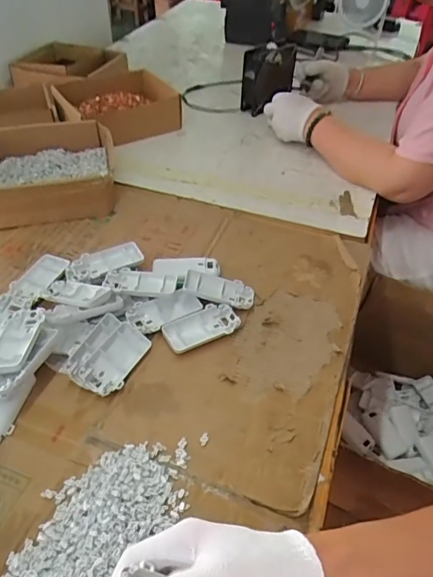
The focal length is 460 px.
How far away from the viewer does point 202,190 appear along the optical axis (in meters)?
0.788

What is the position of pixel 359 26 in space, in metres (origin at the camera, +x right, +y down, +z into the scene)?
(0.377, -0.688, 1.301)

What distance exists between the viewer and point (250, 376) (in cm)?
53.6

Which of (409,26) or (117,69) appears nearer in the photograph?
(117,69)

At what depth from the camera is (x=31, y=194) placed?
69.5 cm

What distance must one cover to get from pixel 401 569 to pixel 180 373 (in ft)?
0.970

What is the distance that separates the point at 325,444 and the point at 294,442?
1.30 inches

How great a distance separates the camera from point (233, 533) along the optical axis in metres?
0.313

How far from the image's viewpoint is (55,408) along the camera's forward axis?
0.496 m

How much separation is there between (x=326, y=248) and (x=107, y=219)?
13.24 inches

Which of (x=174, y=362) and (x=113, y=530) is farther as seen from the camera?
(x=174, y=362)

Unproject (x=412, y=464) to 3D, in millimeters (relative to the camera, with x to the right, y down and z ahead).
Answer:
(327, 295, 764)

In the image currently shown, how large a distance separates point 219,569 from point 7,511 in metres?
0.238

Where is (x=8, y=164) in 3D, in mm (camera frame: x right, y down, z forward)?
(-356, -211, 806)

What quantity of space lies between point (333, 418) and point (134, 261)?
0.332 meters

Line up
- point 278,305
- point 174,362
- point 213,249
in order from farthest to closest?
point 213,249, point 278,305, point 174,362

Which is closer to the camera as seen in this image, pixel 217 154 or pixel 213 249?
pixel 213 249

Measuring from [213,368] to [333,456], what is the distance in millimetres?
163

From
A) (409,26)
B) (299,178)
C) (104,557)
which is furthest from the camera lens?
(409,26)

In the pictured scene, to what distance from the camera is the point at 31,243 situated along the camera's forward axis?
0.683 meters

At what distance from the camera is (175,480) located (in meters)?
0.440

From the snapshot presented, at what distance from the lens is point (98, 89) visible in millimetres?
988

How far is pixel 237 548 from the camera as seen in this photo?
29.6 centimetres
